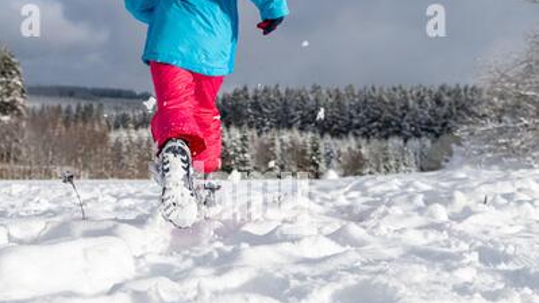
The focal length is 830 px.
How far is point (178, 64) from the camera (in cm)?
211.2
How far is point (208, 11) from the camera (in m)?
2.139
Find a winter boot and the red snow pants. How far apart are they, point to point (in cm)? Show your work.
Winter boot: pixel (177, 184), depth: about 196.8 cm
Red snow pants: pixel (188, 112), depth: about 210.0 cm
Offset across the image: about 18.8 cm
Depth offset = 210.0 - 196.8 = 13.2 cm
Distance = sqrt(offset across the image^2 + depth offset^2) = sqrt(18.8^2 + 13.2^2) = 23.0 cm
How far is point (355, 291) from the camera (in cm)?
157.1
